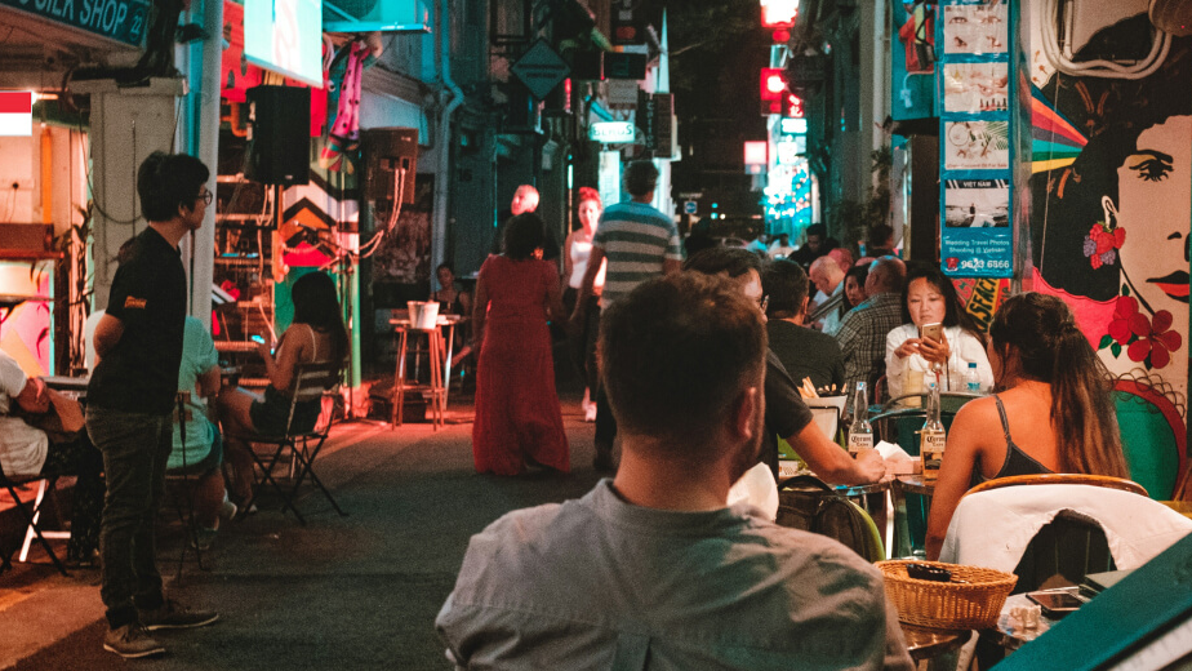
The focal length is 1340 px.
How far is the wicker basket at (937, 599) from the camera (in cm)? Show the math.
Edge pixels: (875, 565), (1016, 581)
True size across the line of sight ≈ 28.5 cm
Size in the image = √((1016 - 875)² + (581 - 565)²) = 142 px
Depth = focal length · true size / size in the image = 1340 · 28.5 / 142 = 268.9 cm
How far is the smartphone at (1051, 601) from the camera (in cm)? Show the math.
Edge pixels: (1025, 593), (1084, 601)
True size across the line of sight ≈ 12.2 cm
Size in the image = √((1084 - 1025)² + (601 - 593)²) = 60 px
Depth = focal length · true size / size in the image = 1340 · 12.2 / 60 = 272.5 cm
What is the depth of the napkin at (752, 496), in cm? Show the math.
Edge pixels: (759, 462), (760, 520)
True size across the line of sight ≈ 17.3 cm
Size in the image = √((760 - 759)² + (520 - 462)²) = 58 px
Depth = focal length · true size / size in the image = 1340 · 17.3 / 58 = 399.7 cm
